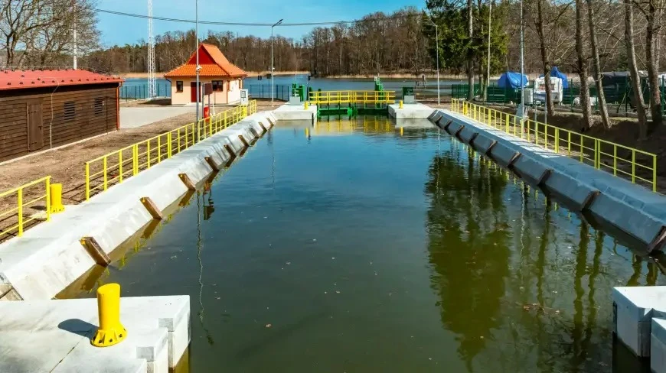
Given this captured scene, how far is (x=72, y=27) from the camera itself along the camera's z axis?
150 feet

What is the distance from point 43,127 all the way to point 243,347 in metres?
21.6

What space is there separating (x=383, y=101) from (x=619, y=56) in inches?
886

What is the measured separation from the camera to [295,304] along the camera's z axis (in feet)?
36.9

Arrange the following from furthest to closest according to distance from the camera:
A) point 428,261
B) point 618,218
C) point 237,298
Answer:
1. point 618,218
2. point 428,261
3. point 237,298

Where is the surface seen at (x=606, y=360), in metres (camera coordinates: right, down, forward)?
(3.82, 2.43, 9.06)

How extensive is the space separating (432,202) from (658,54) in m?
25.6

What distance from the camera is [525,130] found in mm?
37406

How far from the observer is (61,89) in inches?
1140

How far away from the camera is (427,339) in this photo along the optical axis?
9.80 meters

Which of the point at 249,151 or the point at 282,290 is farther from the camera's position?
the point at 249,151

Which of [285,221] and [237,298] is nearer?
[237,298]

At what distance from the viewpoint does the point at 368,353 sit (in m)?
9.27

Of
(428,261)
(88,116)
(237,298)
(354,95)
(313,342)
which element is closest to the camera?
(313,342)

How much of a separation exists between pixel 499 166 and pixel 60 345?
22.3m

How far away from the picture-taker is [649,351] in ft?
29.8

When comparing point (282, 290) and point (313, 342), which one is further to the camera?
point (282, 290)

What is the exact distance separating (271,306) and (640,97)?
2143 centimetres

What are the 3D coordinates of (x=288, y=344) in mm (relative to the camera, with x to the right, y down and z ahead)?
(-662, 2336, 9586)

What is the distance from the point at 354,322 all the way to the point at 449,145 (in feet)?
84.1

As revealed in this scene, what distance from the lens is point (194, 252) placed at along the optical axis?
14.7 meters

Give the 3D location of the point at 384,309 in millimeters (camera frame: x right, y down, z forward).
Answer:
(879, 2089, 11031)

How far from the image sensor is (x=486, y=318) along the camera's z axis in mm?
10695
